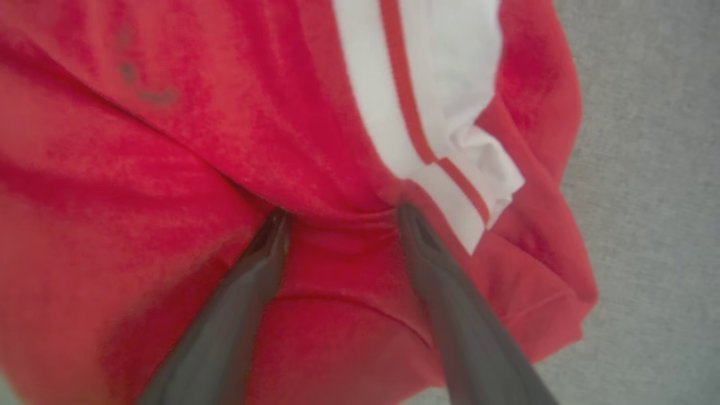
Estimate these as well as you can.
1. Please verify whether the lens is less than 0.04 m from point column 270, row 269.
no
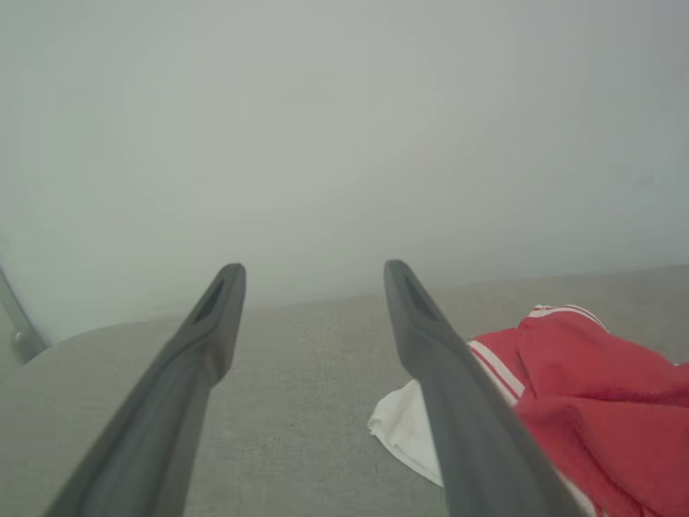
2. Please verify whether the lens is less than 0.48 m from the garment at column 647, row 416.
yes
